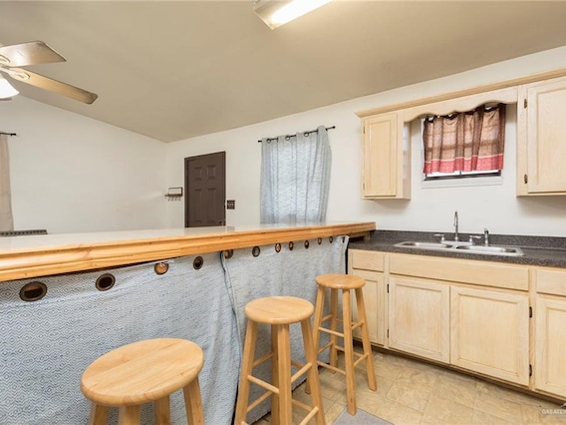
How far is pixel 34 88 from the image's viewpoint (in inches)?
125

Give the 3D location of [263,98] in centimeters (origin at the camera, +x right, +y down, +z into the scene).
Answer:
(-22, -127, 304)

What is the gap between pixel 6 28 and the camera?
7.20 ft

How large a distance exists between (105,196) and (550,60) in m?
5.10

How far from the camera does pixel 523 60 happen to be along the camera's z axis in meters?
2.13

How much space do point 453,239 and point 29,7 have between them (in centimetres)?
375

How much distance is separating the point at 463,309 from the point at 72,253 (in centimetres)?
216

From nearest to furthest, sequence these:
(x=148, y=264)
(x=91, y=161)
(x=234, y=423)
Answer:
1. (x=148, y=264)
2. (x=234, y=423)
3. (x=91, y=161)

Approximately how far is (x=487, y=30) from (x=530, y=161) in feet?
3.07

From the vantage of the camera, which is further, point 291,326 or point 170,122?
point 170,122

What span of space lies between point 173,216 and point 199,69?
288 cm

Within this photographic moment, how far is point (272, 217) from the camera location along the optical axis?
11.4 ft

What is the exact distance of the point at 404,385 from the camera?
1828 millimetres

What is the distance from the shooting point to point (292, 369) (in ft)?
5.53

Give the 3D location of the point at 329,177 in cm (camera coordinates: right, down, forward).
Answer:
(52, -40, 311)

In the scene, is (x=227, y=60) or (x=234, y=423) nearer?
(x=234, y=423)

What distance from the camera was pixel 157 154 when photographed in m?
4.74

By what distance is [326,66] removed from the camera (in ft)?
7.86

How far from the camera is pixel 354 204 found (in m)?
2.97

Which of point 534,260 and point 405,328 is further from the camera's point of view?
point 405,328

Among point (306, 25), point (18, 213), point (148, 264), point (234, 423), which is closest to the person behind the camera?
point (148, 264)

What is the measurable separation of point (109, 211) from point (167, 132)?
59.0 inches

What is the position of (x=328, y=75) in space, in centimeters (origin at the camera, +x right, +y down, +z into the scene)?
(42, -127, 253)
